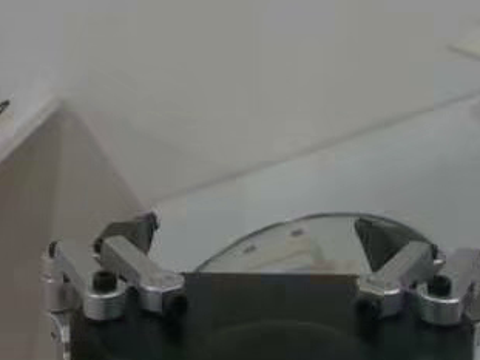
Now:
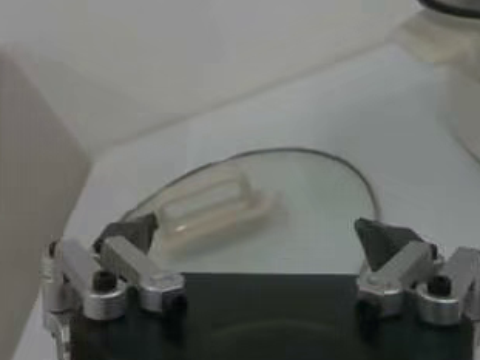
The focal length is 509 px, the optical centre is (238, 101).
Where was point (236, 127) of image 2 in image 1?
[296, 186]
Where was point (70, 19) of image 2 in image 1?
[133, 74]
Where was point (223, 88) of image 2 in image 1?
[279, 145]
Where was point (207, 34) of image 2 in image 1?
[266, 91]
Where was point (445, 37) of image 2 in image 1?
out of view
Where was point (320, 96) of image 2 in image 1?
[381, 157]
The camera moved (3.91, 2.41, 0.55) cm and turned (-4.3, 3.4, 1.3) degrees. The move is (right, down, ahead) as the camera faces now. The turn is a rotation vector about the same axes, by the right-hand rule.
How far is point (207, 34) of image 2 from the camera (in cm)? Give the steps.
In image 1: (266, 91)
Lens distortion: small
Without the rotation = (266, 91) rotated by (4.3, -3.4, -1.3) degrees = (235, 52)
Disparity in x = 235 - 207 = 28 px
Pixels from centre = 235 - 238 = -3 px
Depth = (focal length * move right - pixels from centre * move ahead) / disparity = (509 * 3.91 - (-3) * 0.55) / 28 = (1990.19 - (-1.65)) / 28 = 1991.84 / 28 = 71.1 cm
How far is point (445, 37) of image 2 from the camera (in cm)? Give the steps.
In image 1: out of view, so can't triangulate
Depth ~ 34.2 cm
